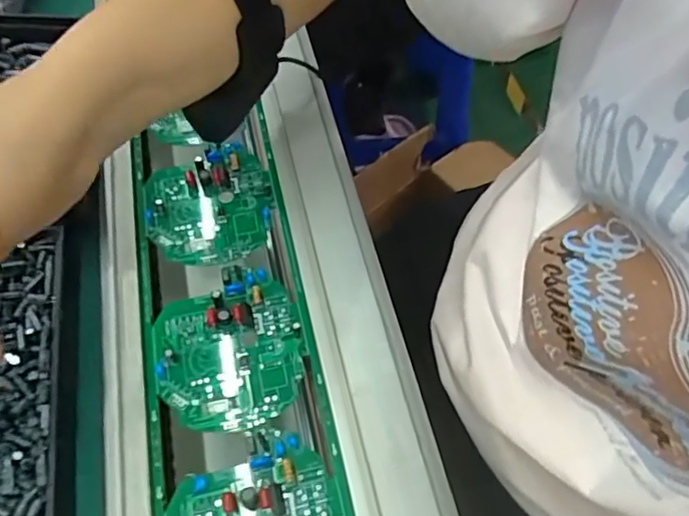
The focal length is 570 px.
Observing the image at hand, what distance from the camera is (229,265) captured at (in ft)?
1.196

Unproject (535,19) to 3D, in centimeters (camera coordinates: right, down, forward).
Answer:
(10.2, -12.7, 29.9)

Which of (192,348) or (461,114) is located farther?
(461,114)

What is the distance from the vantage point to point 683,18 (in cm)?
23.1

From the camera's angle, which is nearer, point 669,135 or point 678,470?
point 669,135

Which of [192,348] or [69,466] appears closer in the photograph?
[69,466]

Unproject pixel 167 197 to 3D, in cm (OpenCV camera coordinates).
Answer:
(-11.9, -4.1, 38.6)

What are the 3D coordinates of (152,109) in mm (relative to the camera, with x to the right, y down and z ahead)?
(-92, -71, 274)

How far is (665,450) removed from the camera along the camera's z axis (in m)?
0.271

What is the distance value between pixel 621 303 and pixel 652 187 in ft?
0.188

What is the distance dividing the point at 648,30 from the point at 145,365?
1.005 feet

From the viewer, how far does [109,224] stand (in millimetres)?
343

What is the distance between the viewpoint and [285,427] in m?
0.309

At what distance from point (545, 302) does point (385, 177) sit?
0.769m

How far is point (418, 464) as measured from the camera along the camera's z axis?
0.952 feet

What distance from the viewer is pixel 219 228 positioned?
377 mm

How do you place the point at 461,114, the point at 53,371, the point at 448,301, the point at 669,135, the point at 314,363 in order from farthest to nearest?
the point at 461,114 → the point at 448,301 → the point at 314,363 → the point at 53,371 → the point at 669,135

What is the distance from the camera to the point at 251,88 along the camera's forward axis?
349 millimetres

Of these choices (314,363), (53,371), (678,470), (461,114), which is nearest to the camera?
(678,470)

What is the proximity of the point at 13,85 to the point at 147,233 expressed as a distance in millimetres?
156

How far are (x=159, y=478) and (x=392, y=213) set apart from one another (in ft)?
2.827

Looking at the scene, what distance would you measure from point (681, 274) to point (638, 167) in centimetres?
5.1

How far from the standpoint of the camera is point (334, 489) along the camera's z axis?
0.294 m
